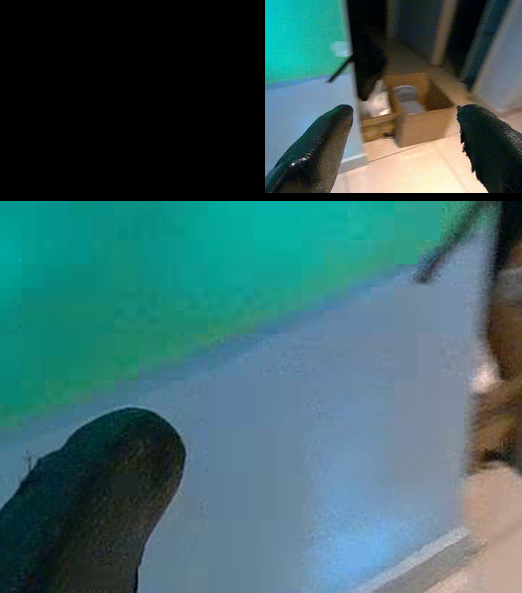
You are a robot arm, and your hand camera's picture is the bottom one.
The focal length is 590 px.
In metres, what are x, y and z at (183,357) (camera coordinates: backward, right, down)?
(-0.435, -0.055, -0.028)

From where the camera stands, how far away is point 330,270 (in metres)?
0.451

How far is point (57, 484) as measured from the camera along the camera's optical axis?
0.077 meters

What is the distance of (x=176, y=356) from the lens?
0.429 m

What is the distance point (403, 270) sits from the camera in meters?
0.491

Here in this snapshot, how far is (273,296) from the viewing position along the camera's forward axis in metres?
0.439

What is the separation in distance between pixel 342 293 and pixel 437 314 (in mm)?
122

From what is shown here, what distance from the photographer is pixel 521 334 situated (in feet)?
2.912

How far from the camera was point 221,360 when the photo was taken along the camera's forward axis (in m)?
0.465

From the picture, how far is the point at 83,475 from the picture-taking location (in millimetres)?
79

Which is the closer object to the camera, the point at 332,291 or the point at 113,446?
the point at 113,446

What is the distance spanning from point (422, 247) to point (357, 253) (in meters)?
0.069

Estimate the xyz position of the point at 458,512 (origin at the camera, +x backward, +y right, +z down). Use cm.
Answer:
(-81.2, 27.8, 16.1)

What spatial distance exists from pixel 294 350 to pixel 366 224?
0.116m

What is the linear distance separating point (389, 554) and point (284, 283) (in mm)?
491

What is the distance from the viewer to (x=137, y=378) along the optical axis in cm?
42.6

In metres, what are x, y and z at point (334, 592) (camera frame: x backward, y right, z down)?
(-0.784, 0.099, 0.260)

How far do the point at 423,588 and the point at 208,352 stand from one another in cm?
58.8

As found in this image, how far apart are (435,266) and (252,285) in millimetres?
181
